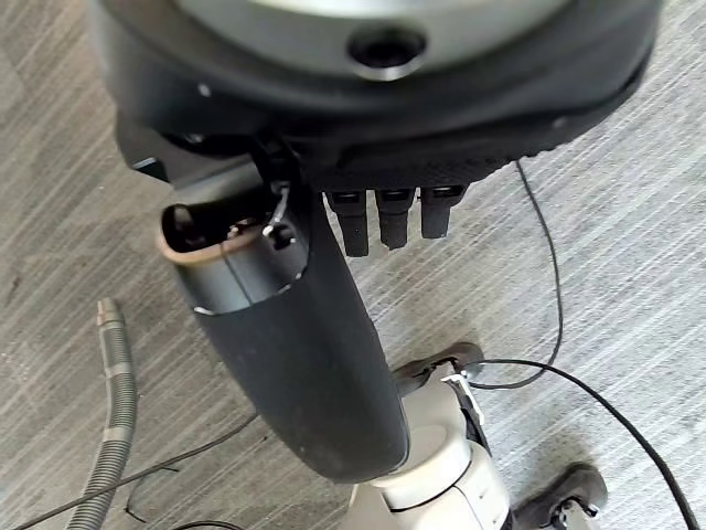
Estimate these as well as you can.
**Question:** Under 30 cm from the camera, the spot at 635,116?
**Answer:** No

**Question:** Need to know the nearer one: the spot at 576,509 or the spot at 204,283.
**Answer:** the spot at 204,283

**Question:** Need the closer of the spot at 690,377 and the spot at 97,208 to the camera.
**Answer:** The spot at 690,377, I think.

